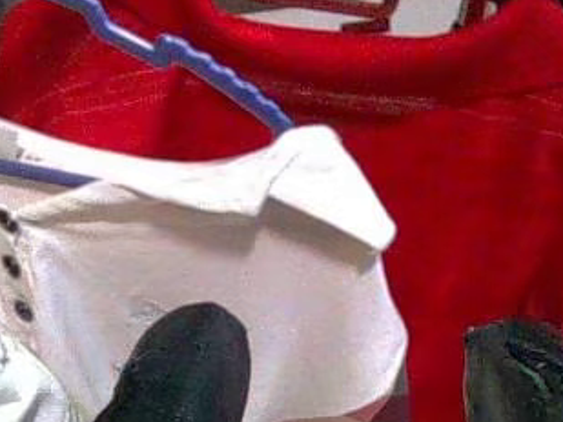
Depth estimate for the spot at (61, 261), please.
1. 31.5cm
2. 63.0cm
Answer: 1. 31.5cm
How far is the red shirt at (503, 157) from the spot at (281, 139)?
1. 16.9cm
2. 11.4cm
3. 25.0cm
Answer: 1. 16.9cm
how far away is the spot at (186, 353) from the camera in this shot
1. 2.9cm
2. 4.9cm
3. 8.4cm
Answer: 3. 8.4cm
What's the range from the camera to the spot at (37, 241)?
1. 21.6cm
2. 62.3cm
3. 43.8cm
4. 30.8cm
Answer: 4. 30.8cm
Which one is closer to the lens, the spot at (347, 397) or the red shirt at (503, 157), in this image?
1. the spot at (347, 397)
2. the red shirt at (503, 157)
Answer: 1. the spot at (347, 397)
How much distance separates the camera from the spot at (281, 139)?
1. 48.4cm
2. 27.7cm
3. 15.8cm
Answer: 2. 27.7cm
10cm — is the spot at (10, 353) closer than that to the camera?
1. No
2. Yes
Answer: 1. No
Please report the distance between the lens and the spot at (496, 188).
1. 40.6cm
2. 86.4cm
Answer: 1. 40.6cm
